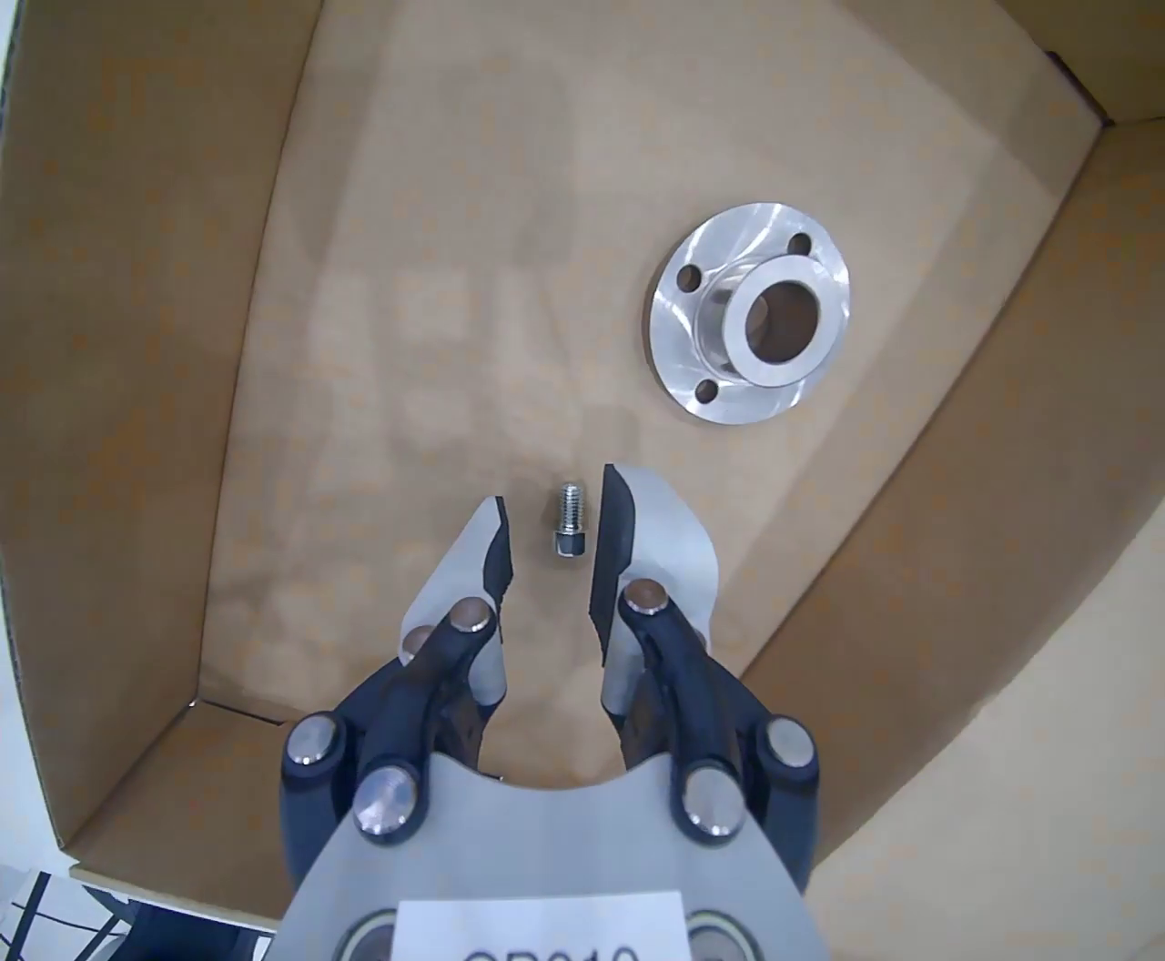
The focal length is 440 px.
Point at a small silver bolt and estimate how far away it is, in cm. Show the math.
Pixel: (569, 530)
Edge pixels: (569, 482), (569, 557)
Size in pixels = 557 - 482 = 75 px
Physical size ≈ 2.4 cm
Depth = focal length × physical size / size in pixels = 440 × 2.4 / 75 = 14.1 cm
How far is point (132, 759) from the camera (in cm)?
12.5
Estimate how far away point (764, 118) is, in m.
0.101
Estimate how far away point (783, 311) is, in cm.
11.6
